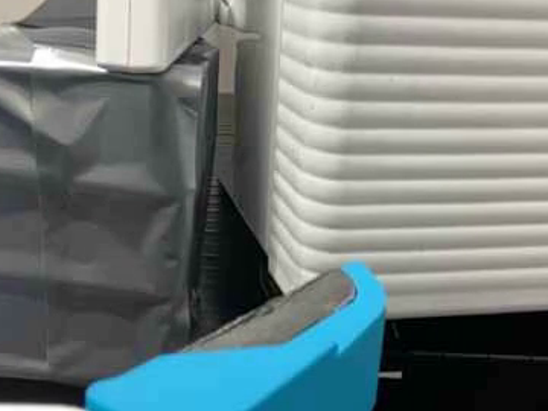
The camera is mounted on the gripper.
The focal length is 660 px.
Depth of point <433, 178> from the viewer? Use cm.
approx. 19.4 cm

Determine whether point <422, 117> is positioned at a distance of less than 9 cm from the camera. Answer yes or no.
no

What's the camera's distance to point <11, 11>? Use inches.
approx. 27.8 in

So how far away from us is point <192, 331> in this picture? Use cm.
approx. 23.5 cm

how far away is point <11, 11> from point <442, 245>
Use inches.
approx. 25.3 in

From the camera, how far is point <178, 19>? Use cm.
approx. 19.8 cm

